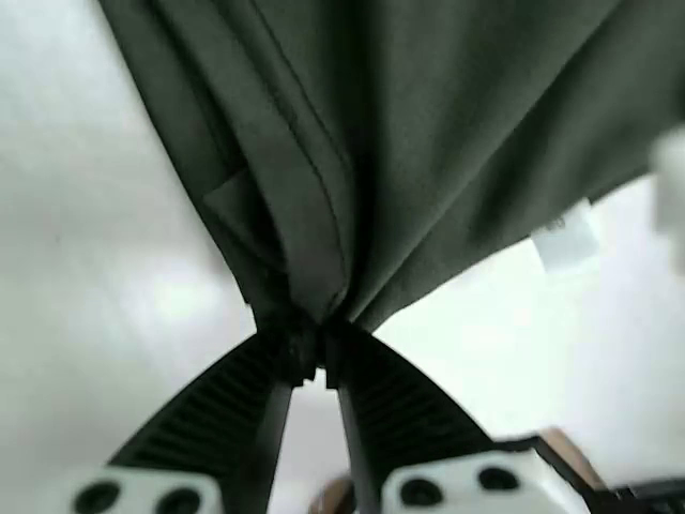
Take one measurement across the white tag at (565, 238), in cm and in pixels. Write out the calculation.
True size ≈ 1.8 cm
Edges: (538, 251), (593, 226)
Size in pixels = √((593 − 538)² + (251 − 226)²) = 60 px
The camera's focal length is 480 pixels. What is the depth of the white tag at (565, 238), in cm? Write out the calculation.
Distance from the camera = focal length × true size / size in pixels = 480 × 1.8 / 60 = 14.4 cm
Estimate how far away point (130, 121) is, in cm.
12.7
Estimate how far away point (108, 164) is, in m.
0.132
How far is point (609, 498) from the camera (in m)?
0.215
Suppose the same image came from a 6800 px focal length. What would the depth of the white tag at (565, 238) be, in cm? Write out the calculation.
Distance from the camera = focal length × true size / size in pixels = 6800 × 1.8 / 60 = 204.0 cm
